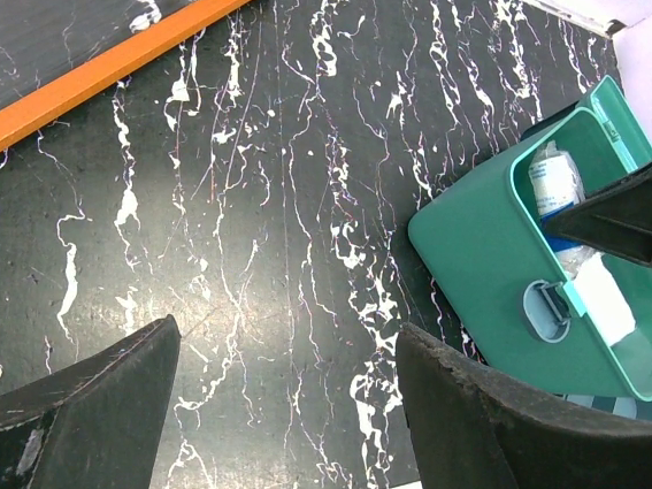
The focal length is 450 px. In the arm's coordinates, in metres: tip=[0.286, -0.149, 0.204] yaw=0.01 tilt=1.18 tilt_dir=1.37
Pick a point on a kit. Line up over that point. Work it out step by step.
Kit: at (482, 261)
Where the gripper would land: (165, 365)
Gap right in the picture ≈ 0.238 m
Gap up in the picture ≈ 0.087 m
Picture right, in the arm's axes = (cos(yaw), sin(yaw)) = (cos(0.01), sin(0.01)) = (1.000, 0.010)
Picture up, in the arm's axes = (-sin(yaw), cos(yaw)) = (-0.010, 1.000)
Move = gap right × picture right + gap up × picture up = 0.238 × (1.000, 0.010) + 0.087 × (-0.010, 1.000) = (0.237, 0.089) m
Target = tip + move = (0.286, -0.149) + (0.237, 0.089) = (0.523, -0.060) m
Distance to move = √(0.237² + 0.089²) = 0.253 m
Already lined up (within 0.02 m)? 0.253 ≥ 0.02, so no
